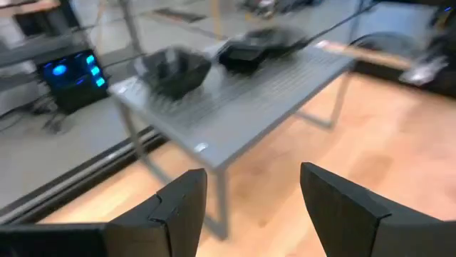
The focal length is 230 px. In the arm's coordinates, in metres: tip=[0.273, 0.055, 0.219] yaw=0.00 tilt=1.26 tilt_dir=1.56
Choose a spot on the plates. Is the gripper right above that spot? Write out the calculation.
Plates: at (173, 70)
Where the gripper would land: below the image
Error right in the image ≈ -0.082 m
Error up in the image ≈ 0.205 m
Image right, in the arm's axes = (cos(yaw), sin(yaw)) = (cos(0.00), sin(0.00)) = (1.000, 0.000)
Image up, in the arm's axes = (-sin(yaw), cos(yaw)) = (0.000, 1.000)
Move = error right · image right + error up · image up = -0.082 · (1.000, 0.000) + 0.205 · (0.000, 1.000) = (-0.082, 0.205) m
Target = tip + move = (0.273, 0.055) + (-0.082, 0.205) = (0.191, 0.260) m
Length of the move = √((-0.082)² + 0.205²) = 0.221 m
Lined up (within 0.02 m)? 0.221 ≥ 0.02, so no
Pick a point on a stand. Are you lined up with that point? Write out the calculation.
Stand: at (257, 93)
Where the gripper would land: below the image
Error right in the image ≈ 0.025 m
Error up in the image ≈ 0.181 m
Image right, in the arm's axes = (cos(yaw), sin(yaw)) = (cos(0.00), sin(0.00)) = (1.000, 0.000)
Image up, in the arm's axes = (-sin(yaw), cos(yaw)) = (0.000, 1.000)
Move = error right · image right + error up · image up = 0.025 · (1.000, 0.000) + 0.181 · (0.000, 1.000) = (0.025, 0.181) m
Target = tip + move = (0.273, 0.055) + (0.025, 0.181) = (0.298, 0.236) m
Length of the move = √(0.025² + 0.181²) = 0.183 m
Lined up (within 0.02 m)? 0.183 ≥ 0.02, so no
